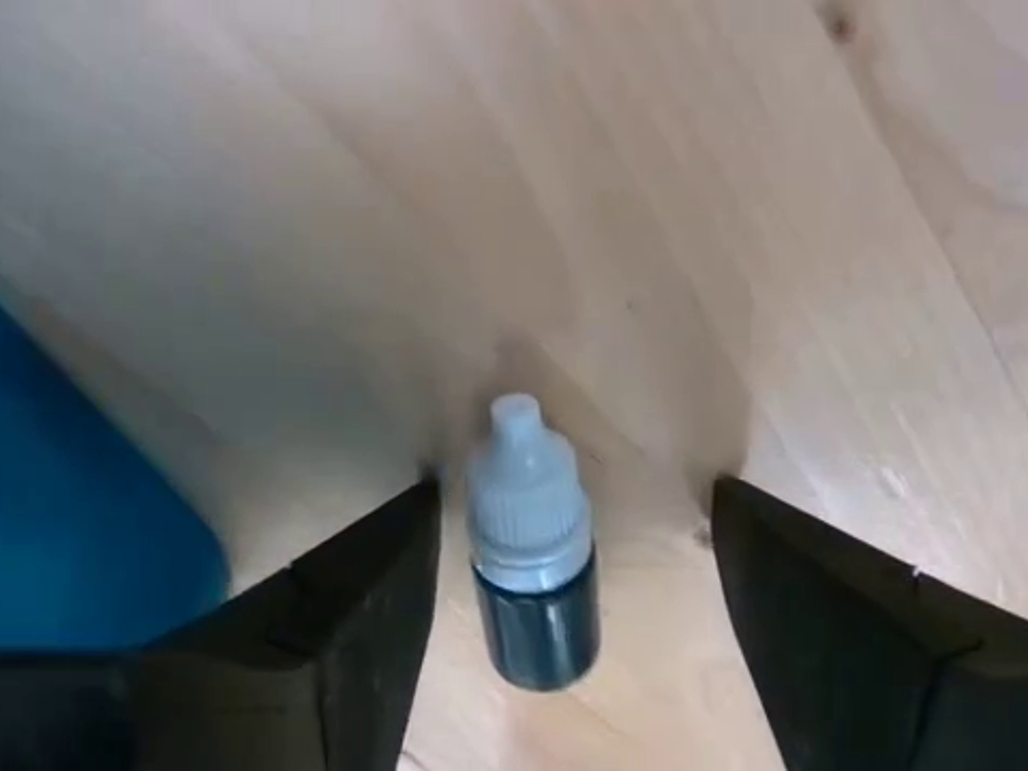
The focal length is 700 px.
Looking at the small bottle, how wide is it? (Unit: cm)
1.6 cm
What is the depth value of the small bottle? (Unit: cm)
8.6 cm
